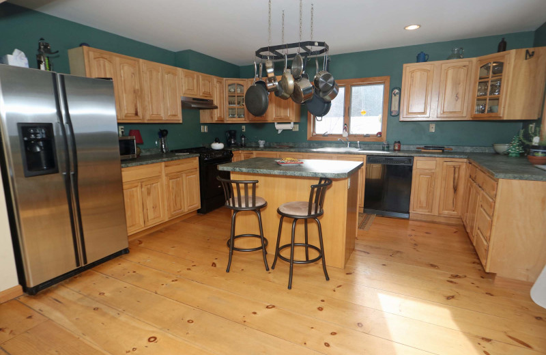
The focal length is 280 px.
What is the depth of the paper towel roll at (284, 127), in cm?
534.8
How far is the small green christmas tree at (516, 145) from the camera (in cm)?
343.4
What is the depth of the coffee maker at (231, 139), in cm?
569.5
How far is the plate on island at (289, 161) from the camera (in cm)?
286.3
